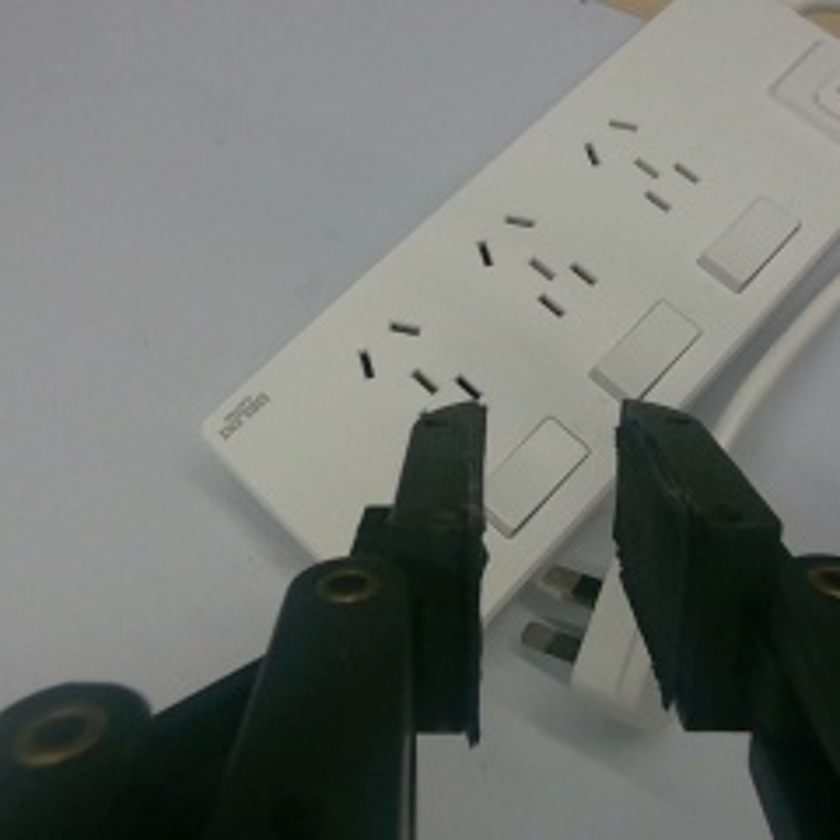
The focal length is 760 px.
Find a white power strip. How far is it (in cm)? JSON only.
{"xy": [572, 295], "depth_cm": 19.8}
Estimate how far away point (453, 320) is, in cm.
19.7
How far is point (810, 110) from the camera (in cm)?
21.3
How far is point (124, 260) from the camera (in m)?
0.234
